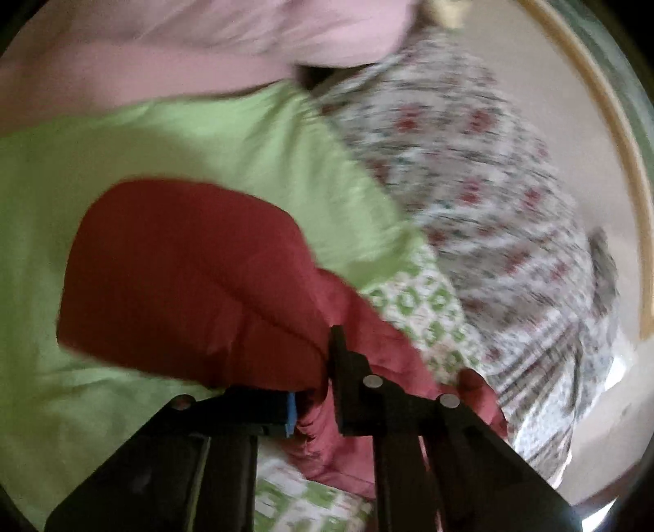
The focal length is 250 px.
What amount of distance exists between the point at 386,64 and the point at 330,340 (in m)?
0.398

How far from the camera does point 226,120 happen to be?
216 mm

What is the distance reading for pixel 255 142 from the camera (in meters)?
0.236

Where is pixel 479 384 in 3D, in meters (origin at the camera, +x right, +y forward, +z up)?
(0.279, 0.328, -0.197)

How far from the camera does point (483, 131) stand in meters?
0.271

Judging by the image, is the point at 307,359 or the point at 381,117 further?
the point at 381,117

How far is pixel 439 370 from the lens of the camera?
0.323 m

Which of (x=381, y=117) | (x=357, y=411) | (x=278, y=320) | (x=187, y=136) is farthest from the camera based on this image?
(x=381, y=117)

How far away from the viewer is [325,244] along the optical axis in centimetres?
25.0

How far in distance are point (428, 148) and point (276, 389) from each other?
377 mm

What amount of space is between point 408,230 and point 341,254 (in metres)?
0.142

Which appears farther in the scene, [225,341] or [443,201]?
[443,201]

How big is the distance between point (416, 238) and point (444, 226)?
6.9 centimetres

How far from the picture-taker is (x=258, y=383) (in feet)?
0.245

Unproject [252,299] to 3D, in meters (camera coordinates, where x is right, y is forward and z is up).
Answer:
(-0.023, 0.089, -0.011)

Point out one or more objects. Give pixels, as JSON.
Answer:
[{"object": "red sleeve", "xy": [184, 278]}]

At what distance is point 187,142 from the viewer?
166 mm

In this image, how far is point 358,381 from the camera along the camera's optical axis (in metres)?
0.081
